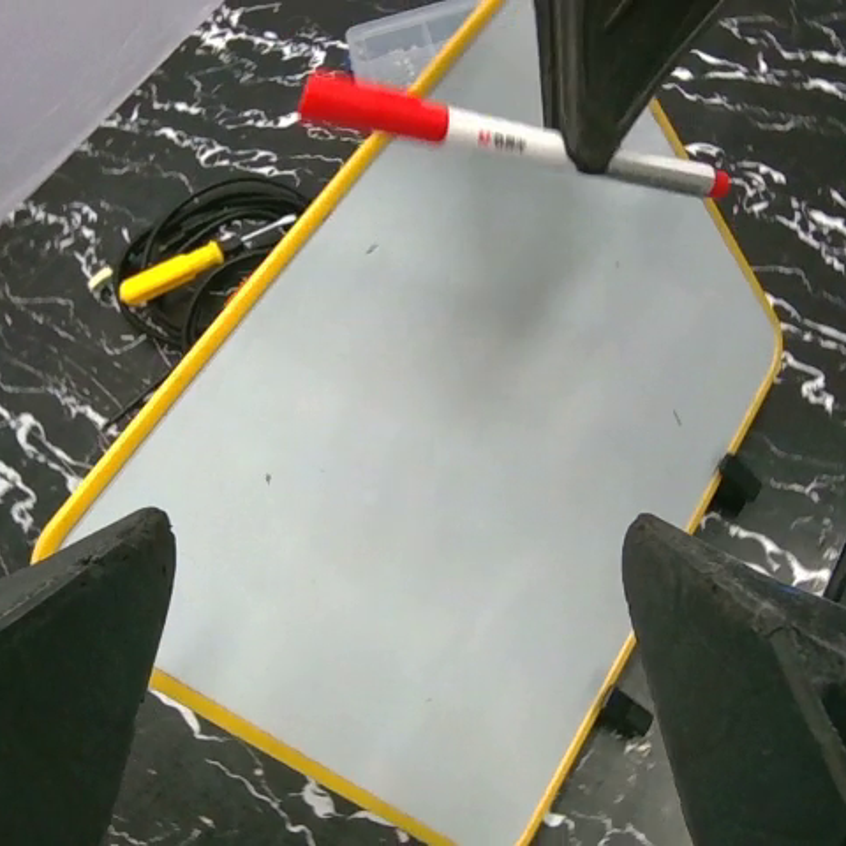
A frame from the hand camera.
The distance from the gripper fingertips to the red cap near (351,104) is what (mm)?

117 mm.

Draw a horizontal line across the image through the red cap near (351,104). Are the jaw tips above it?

No.

